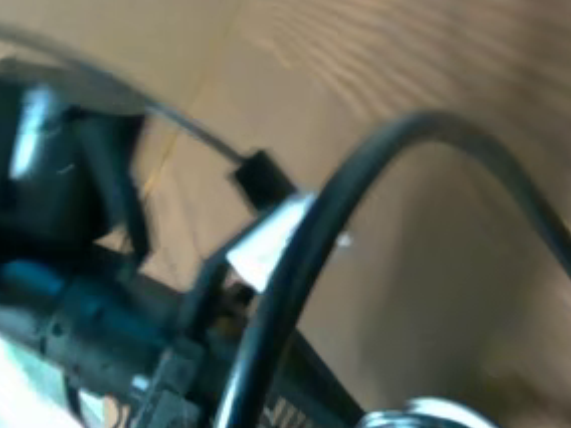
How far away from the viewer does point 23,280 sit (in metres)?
0.27

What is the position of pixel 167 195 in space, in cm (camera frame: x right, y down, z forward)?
(-14.4, -2.2, 78.4)

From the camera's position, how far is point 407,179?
1.213 ft

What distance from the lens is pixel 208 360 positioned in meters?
0.24

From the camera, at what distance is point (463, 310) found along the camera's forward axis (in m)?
0.30

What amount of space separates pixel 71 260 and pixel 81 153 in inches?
2.05

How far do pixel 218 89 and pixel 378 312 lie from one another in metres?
0.47

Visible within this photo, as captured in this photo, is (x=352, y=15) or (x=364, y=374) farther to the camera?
(x=352, y=15)

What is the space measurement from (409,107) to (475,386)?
177mm

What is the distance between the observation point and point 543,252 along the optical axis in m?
0.27

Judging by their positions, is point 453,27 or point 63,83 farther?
point 453,27

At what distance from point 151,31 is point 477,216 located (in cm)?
60.6

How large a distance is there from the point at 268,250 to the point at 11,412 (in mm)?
930

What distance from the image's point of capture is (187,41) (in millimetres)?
827

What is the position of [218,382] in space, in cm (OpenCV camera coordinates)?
(-2.5, 6.3, 23.9)

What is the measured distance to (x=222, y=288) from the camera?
0.925 ft

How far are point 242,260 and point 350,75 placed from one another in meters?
0.26

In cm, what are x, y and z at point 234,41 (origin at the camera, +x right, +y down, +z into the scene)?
(-6.1, -20.0, 76.2)

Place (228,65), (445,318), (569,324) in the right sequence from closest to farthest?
(569,324) → (445,318) → (228,65)

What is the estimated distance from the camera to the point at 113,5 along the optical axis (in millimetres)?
785

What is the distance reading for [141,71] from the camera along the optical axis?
0.83m

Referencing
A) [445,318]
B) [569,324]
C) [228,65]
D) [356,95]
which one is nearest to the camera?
[569,324]

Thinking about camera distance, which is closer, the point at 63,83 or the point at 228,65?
the point at 63,83
